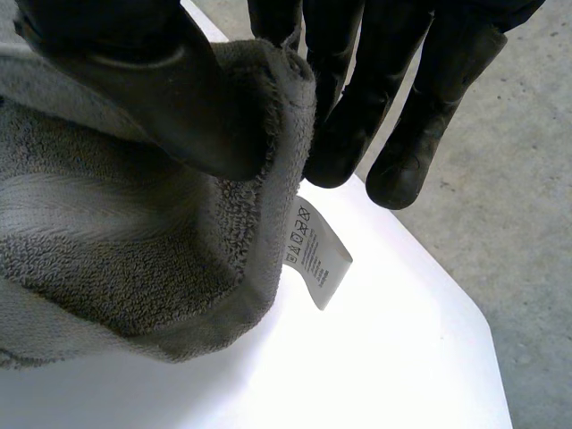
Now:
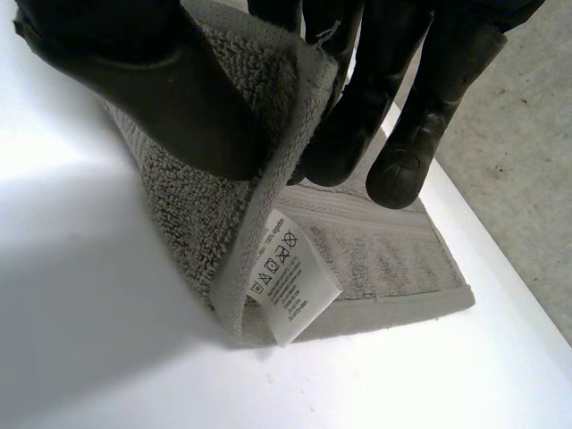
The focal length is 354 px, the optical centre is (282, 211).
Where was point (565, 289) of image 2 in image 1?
[424, 212]
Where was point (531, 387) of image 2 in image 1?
[379, 294]
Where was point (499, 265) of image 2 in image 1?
[366, 203]
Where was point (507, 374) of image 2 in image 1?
[353, 287]
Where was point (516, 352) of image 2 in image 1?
[368, 269]
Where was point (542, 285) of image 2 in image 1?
[407, 213]
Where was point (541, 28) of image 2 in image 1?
out of view
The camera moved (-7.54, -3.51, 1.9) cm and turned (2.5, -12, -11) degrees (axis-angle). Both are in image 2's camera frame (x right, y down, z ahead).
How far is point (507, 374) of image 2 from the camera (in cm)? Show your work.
Match in image 1: (353, 287)
Lens distortion: small
Corrected for the turn = (353, 287) rotated by (-2.5, 12, 11) degrees = (416, 329)
Shift in x = 416 - 507 = -91 px
Pixels from centre = 416 - 282 = 134 px
Depth = (focal length × move right - pixels from centre × move ahead) / shift = (354 × (-7.54) - 134 × 1.9) / (-91) = (-2669.16 - 254.6) / (-91) = -2923.76 / (-91) = 32.1 cm
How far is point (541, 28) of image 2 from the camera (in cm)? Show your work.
Match in image 1: out of view, so can't triangulate
Depth ≈ 56.3 cm
